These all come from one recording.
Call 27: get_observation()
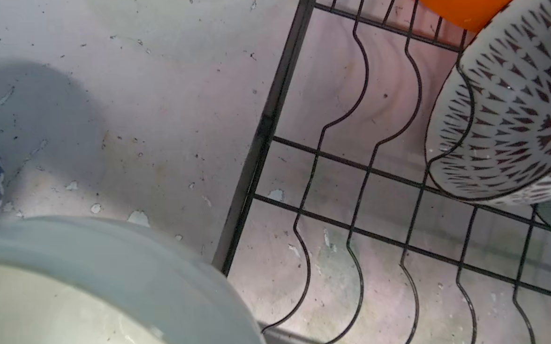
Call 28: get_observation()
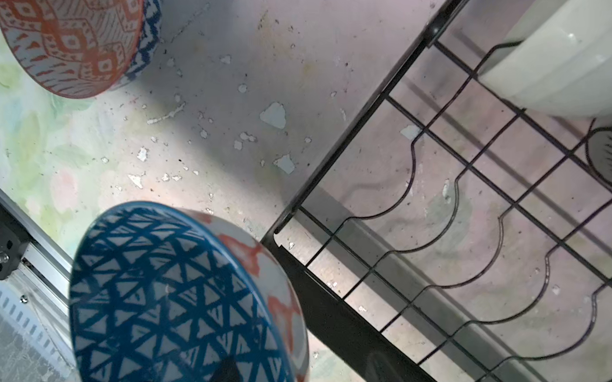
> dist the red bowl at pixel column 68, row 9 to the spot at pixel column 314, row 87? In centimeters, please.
about 18.9 centimeters
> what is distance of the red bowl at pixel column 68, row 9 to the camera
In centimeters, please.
about 21.4 centimeters
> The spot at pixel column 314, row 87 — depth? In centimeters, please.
about 22.1 centimeters
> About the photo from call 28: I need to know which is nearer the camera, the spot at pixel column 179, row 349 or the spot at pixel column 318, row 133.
the spot at pixel column 179, row 349
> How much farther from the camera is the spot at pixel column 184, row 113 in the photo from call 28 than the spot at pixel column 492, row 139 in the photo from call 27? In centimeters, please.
4.7 centimeters
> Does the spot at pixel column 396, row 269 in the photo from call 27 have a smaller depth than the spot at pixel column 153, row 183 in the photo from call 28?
yes
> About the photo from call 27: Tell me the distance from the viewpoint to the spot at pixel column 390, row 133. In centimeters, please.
about 22.9 centimeters
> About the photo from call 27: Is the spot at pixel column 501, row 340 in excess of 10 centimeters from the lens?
yes
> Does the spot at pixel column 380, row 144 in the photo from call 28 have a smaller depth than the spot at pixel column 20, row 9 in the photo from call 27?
yes
